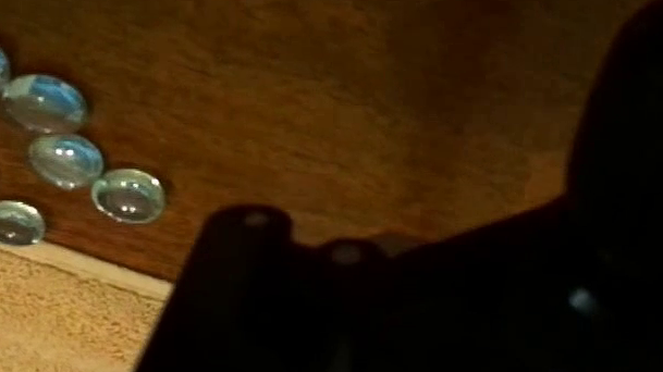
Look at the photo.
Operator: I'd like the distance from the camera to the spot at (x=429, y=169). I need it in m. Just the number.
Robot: 0.229
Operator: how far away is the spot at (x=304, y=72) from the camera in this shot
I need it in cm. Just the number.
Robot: 20.5
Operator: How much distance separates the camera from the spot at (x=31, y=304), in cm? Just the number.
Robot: 29.4
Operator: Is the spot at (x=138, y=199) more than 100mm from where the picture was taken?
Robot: Yes
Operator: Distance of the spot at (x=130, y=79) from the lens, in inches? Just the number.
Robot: 8.4
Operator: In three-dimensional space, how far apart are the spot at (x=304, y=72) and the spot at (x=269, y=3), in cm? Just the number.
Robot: 2.3
